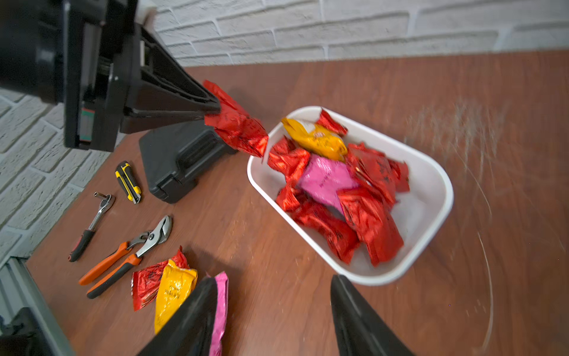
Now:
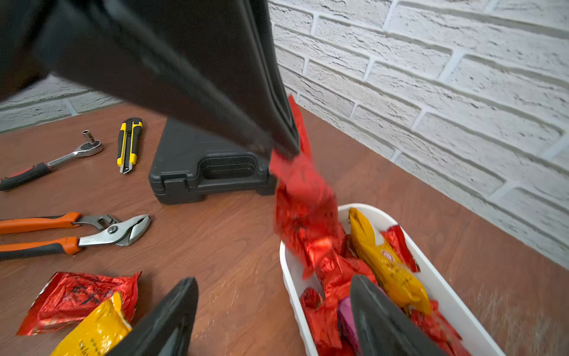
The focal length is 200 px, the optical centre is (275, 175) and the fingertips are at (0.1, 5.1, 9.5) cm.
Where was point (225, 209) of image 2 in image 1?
[214, 179]
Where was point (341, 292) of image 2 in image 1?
[296, 175]
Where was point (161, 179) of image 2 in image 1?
[158, 187]
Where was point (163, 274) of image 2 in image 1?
[196, 240]
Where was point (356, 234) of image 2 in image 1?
[291, 134]
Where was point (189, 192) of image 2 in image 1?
[182, 184]
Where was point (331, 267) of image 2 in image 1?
[281, 165]
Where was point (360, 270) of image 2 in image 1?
[298, 155]
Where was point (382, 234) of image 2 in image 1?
[315, 122]
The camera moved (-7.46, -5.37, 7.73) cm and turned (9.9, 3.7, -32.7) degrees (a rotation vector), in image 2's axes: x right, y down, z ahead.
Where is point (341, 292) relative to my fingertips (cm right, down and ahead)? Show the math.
Same point in image 1: (296, 175)
Lens distortion: small, but non-square pixels can throw off triangulation
Depth ≈ 20.1 cm
Right of the camera ≈ 6.8 cm
Down from the camera ≈ 11.1 cm
Offset = (right, down, depth) - fingertips = (6.8, 11.1, 20.1) - (0.1, 5.1, 9.5) = (6.7, 6.0, 10.6) cm
Between the fingers? no
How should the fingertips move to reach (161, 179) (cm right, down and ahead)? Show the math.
Same point in image 1: (158, 187)
Lens distortion: small
Without the rotation = (158, 187) rotated by (-9.9, -3.7, 32.7) degrees = (144, 150)
Disparity in y = 150 - 179 = -29 px
Pixels from centre = 150 - 175 = -25 px
Depth = (focal length · move down - pixels from centre · move ahead) / disparity = (200 · (-5.37) - (-25) · 7.73) / (-29) = (-1074 - (-193.25)) / (-29) = -880.75 / (-29) = 30.4 cm
Right of the camera = (x - centre x) · depth / focal length = (161 - 275) · 30.4 / 200 = -17.3 cm
Down from the camera = (y - centre y) · depth / focal length = (179 - 175) · 30.4 / 200 = 0.6 cm
Offset = (right, down, depth) - fingertips = (-17.3, 0.6, 30.4) - (0.1, 5.1, 9.5) = (-17.4, -4.5, 20.9) cm
Between the fingers? no
